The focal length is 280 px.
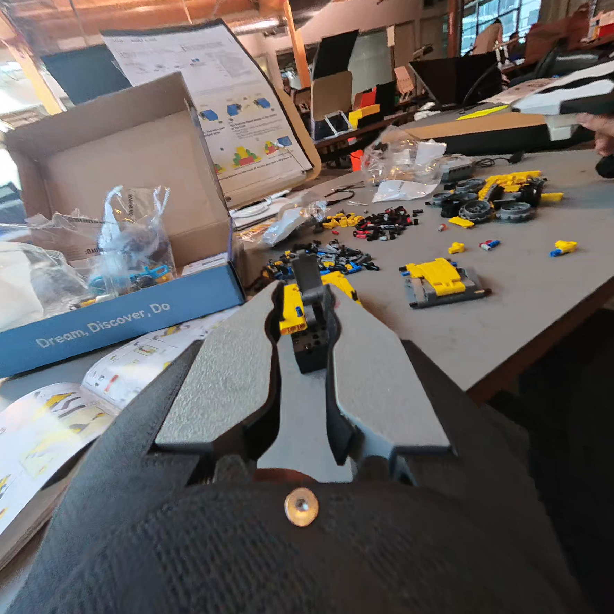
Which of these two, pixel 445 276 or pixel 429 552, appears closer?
pixel 429 552

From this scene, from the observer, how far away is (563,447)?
22.8 cm

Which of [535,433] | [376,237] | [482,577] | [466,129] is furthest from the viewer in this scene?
[466,129]

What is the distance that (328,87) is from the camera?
1.869 meters

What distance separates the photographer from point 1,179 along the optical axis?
4.293m

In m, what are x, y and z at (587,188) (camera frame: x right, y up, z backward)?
(0.381, 0.160, -0.385)

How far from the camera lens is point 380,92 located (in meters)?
4.009

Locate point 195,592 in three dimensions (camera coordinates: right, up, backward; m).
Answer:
(-0.016, -0.042, -0.040)

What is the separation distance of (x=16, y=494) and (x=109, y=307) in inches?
7.34

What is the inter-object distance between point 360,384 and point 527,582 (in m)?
0.045

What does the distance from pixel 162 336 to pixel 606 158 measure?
593 millimetres

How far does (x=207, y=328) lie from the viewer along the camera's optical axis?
31.2cm

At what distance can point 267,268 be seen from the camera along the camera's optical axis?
0.391 meters

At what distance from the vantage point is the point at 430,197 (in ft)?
1.703

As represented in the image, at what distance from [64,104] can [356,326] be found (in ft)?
23.722

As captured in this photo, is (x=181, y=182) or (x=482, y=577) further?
(x=181, y=182)

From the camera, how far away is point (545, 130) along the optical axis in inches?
22.78

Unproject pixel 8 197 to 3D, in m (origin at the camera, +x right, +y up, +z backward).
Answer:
(-2.069, 0.756, -1.930)

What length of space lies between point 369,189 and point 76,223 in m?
0.575

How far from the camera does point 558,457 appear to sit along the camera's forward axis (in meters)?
0.225

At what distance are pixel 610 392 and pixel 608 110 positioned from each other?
0.971 feet

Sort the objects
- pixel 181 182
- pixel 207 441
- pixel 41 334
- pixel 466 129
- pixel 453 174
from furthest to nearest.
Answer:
pixel 466 129 > pixel 453 174 > pixel 181 182 > pixel 41 334 > pixel 207 441

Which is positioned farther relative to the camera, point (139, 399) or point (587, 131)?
point (587, 131)
